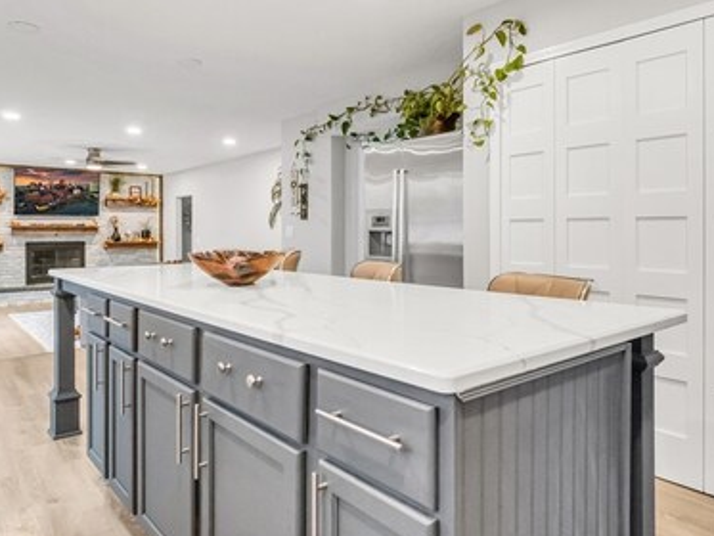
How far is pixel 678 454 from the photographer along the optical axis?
8.78 feet

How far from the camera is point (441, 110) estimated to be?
3.59 meters

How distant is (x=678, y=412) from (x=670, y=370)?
0.61ft

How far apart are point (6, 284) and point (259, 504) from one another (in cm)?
967

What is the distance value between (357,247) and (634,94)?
10.0ft

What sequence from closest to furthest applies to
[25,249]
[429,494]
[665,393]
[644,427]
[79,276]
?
[429,494]
[644,427]
[79,276]
[665,393]
[25,249]

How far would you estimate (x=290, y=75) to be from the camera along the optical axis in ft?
13.7

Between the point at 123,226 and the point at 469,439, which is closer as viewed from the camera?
the point at 469,439

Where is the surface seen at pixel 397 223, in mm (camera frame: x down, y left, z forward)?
(-333, -255, 3863)

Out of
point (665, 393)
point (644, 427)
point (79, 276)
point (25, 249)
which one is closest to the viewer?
point (644, 427)

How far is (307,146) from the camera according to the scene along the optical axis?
554cm

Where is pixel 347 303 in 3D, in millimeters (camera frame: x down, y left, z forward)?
(104, 42, 1619)

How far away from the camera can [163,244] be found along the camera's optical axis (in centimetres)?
1076

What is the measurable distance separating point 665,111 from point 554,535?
213 cm

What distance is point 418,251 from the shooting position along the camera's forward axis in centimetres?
374

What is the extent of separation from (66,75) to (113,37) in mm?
1067

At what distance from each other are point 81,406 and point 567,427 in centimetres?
295

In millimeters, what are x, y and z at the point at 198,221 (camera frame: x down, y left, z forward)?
(-909, 3088, 9638)

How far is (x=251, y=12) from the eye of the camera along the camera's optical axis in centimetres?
293

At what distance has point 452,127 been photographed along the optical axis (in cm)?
367

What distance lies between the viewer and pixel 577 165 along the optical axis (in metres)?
2.86

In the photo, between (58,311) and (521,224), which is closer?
(58,311)

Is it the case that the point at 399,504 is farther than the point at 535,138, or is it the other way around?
the point at 535,138
